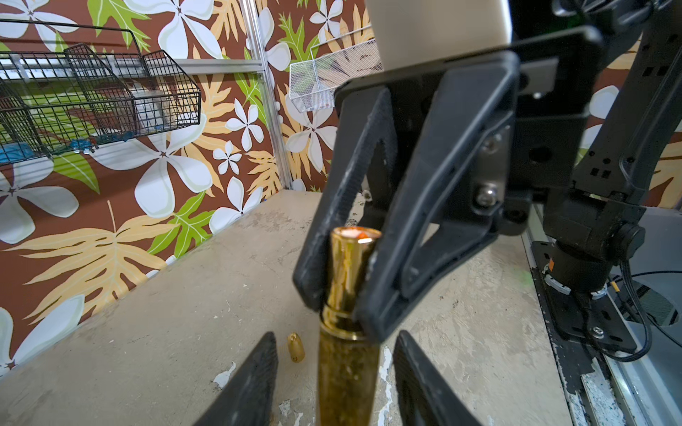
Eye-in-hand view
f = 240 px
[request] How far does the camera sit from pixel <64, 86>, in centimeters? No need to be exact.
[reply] Pixel <64, 86> sits about 41 centimeters away.
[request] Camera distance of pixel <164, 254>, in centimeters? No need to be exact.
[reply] Roughly 59 centimeters from the viewpoint.
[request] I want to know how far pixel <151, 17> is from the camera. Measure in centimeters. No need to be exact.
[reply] The depth is 52 centimeters.
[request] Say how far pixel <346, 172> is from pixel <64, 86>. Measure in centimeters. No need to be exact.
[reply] Approximately 61 centimeters.
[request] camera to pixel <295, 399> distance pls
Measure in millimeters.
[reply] About 284 millimeters.
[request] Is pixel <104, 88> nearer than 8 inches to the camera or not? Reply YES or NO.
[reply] NO
